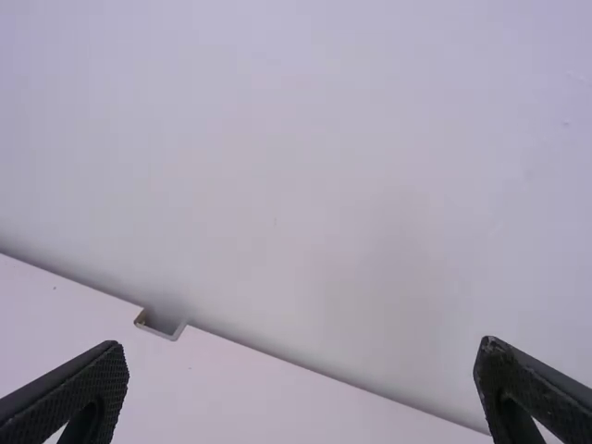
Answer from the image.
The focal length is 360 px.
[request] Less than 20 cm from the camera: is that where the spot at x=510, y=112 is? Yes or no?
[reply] no
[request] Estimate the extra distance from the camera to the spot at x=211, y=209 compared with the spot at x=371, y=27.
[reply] Depth difference is 13.5 cm.
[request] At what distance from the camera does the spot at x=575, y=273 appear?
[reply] Around 34.6 cm.
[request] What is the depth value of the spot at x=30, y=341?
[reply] It's about 43.8 cm away.
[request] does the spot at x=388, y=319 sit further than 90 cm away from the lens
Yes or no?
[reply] no
